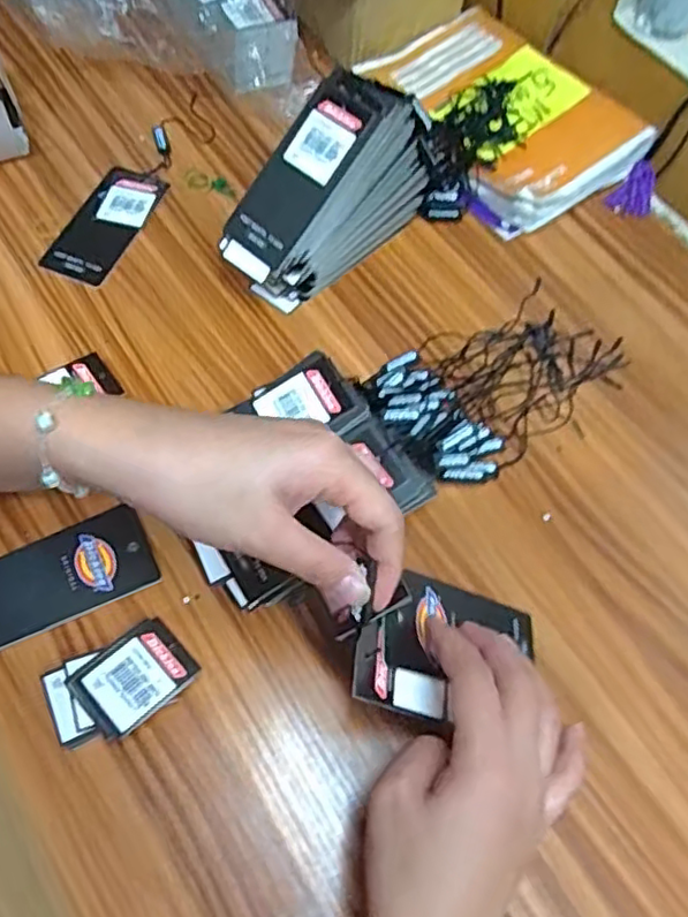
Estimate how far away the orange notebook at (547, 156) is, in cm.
56.8
